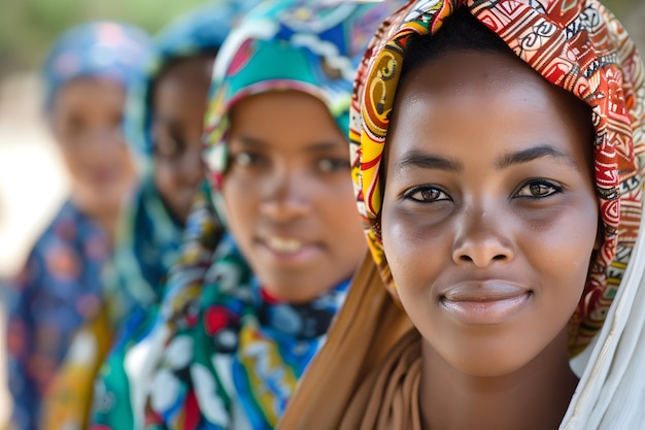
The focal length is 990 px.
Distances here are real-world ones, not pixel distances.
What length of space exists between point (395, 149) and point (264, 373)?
3.50ft

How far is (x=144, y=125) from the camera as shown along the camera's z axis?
378cm

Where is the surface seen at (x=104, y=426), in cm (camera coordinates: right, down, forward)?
(-65, 63, 294)

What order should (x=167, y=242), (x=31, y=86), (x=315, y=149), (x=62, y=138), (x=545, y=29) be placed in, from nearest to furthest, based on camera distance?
(x=545, y=29), (x=315, y=149), (x=167, y=242), (x=62, y=138), (x=31, y=86)

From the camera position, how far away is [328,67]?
2670 mm

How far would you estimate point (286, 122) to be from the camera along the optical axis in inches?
103

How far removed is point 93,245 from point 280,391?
247 cm

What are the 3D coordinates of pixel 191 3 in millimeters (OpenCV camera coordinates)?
(-1696, -2726, 12734)

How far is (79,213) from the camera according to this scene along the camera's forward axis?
4.95 metres

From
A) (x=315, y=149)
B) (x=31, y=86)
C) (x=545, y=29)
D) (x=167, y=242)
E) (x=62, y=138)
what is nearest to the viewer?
(x=545, y=29)

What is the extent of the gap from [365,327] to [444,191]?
0.47 metres

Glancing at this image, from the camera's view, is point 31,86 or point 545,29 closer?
point 545,29

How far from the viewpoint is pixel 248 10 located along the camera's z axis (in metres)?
3.59

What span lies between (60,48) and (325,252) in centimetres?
324

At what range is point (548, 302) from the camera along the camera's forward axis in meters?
1.72

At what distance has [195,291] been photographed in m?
3.04

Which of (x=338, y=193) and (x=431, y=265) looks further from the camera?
(x=338, y=193)

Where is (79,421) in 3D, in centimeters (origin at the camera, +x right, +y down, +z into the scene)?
(-84, 71, 342)

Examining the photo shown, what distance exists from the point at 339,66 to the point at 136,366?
1.06 metres

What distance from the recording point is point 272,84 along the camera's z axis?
2652 mm

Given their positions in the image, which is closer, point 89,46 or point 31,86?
point 89,46

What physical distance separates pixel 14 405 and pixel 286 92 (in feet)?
8.29

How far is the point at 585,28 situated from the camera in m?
1.80
